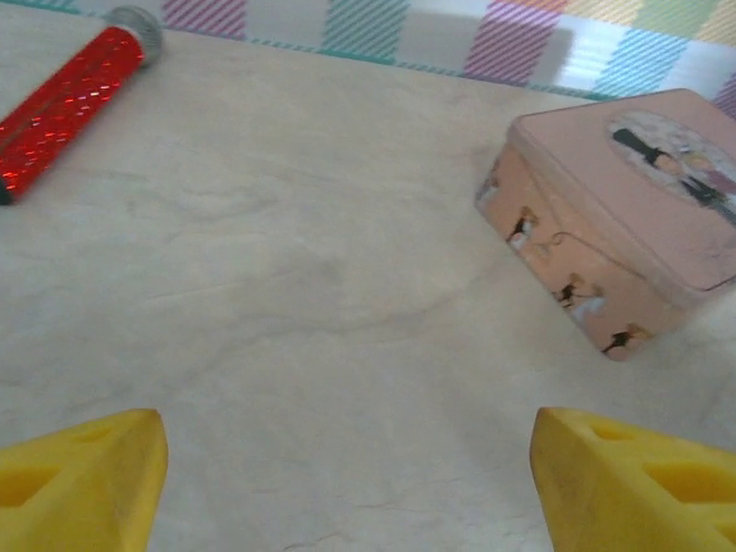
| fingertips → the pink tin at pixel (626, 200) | 12.4in |
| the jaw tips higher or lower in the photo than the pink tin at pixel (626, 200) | lower |
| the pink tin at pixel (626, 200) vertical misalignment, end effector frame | down by 1.9in |
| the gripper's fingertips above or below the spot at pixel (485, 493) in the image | above |
